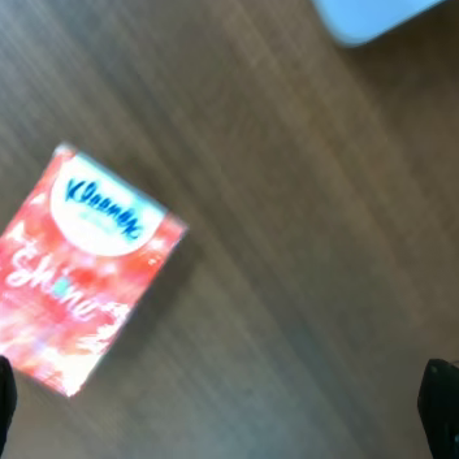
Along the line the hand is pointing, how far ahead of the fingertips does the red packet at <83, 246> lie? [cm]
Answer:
Something like 5.4 centimetres.
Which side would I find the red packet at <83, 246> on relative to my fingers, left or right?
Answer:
Pretty sure it's left.
